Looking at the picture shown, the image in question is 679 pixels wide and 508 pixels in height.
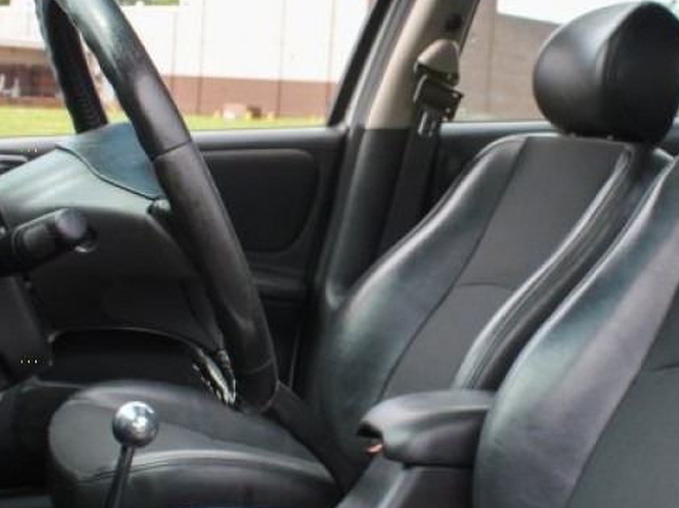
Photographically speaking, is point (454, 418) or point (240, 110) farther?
point (240, 110)

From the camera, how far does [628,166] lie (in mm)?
2211

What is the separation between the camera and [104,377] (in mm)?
2607

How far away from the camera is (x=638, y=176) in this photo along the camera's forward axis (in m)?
2.21

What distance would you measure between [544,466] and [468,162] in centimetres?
130

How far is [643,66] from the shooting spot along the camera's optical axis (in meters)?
2.08

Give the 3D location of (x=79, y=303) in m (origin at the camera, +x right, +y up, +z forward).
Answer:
(-0.44, -0.08, 2.28)

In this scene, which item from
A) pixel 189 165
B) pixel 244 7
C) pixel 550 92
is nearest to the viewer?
pixel 189 165

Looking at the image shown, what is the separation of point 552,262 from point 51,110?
0.90 m

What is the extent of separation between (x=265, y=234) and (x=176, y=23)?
0.61 meters

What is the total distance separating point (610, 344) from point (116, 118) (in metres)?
0.83

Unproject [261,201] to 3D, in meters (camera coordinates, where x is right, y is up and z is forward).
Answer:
(-0.18, 0.12, 2.99)

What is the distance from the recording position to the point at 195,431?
2.29 metres

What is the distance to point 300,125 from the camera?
10.1 feet

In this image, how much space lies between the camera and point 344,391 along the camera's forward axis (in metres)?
2.58

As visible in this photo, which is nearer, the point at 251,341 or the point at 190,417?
the point at 251,341

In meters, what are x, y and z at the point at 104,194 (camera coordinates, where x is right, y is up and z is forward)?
(-0.34, 0.09, 1.96)

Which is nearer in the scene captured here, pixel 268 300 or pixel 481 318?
pixel 481 318

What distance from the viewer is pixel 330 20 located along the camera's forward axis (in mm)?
3031

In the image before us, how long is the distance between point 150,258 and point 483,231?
772mm

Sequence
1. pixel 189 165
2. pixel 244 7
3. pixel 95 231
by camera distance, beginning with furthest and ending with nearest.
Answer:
1. pixel 244 7
2. pixel 95 231
3. pixel 189 165

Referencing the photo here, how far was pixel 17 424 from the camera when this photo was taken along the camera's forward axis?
2500mm

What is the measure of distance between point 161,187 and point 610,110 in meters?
0.85
